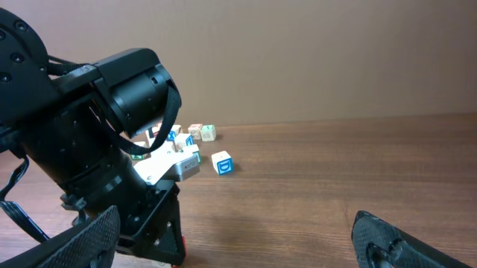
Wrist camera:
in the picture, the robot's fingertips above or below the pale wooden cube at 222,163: Below.
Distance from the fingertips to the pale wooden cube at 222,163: 35.6 cm.
